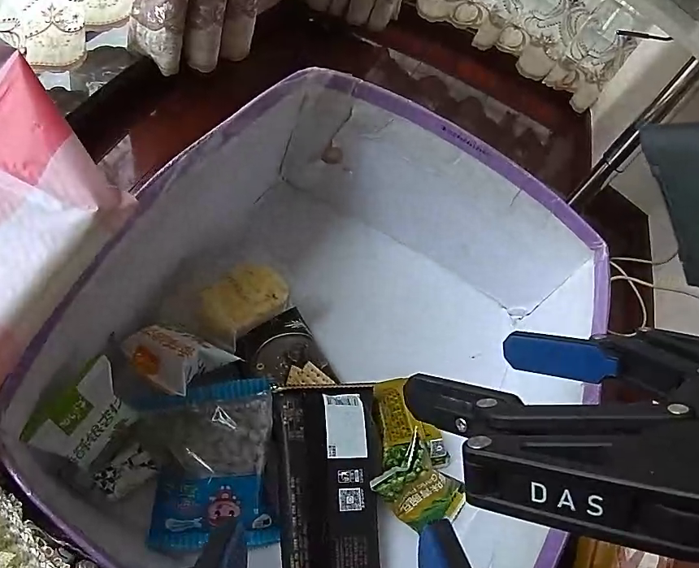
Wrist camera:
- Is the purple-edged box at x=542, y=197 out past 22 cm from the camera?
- Yes.
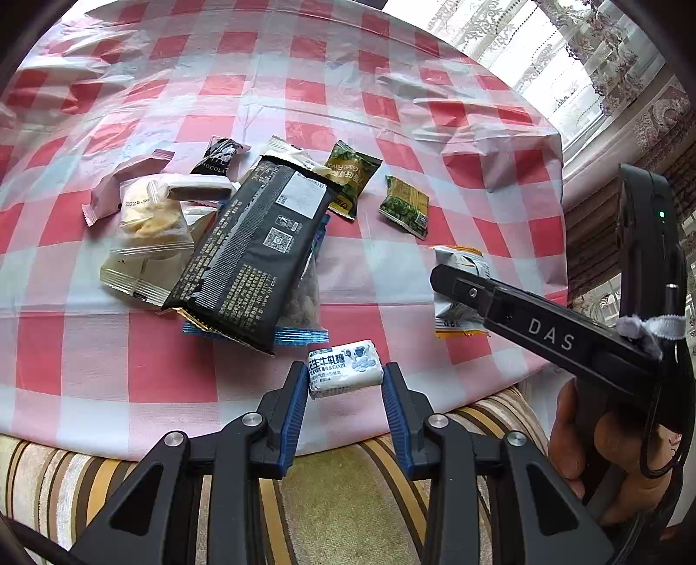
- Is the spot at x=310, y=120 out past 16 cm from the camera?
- Yes.
